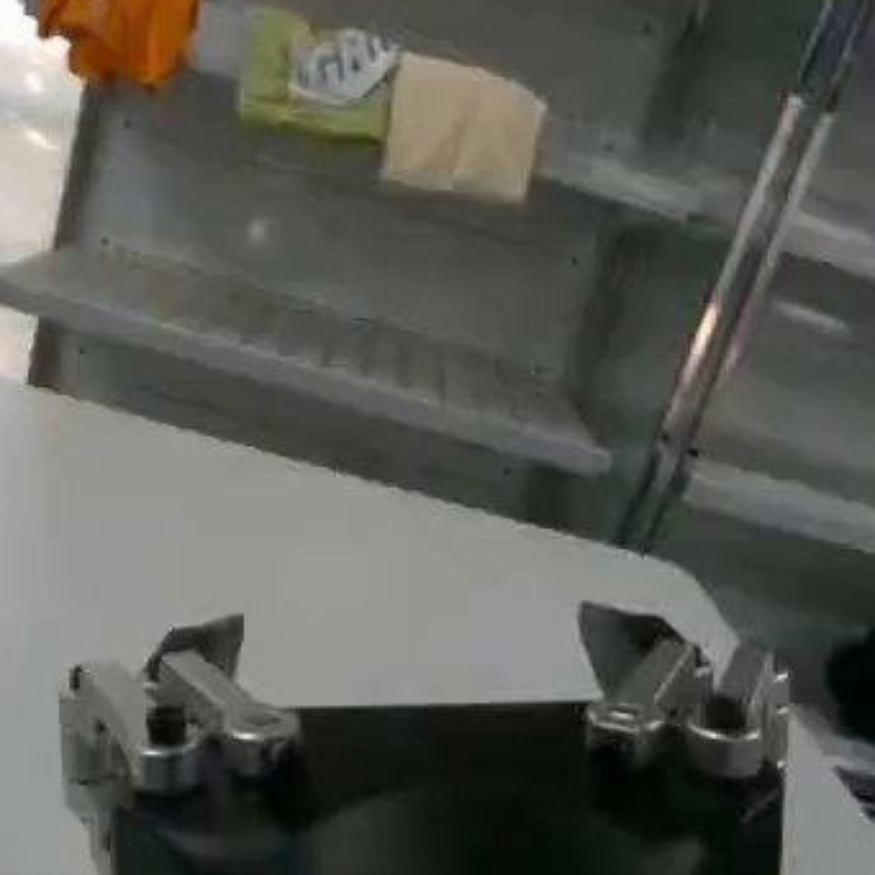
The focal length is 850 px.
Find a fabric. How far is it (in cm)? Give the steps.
Pixel: (121, 8)
Opposite edges: (39, 26), (193, 26)
Size in pixels = 193 − 39 = 154 px
Actual size ≈ 19.4 cm
Depth = focal length × actual size ÷ size in pixels = 850 × 19.4 ÷ 154 = 107.1 cm
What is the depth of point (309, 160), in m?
1.434
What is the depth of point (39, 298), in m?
1.128
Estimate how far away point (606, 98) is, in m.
1.431
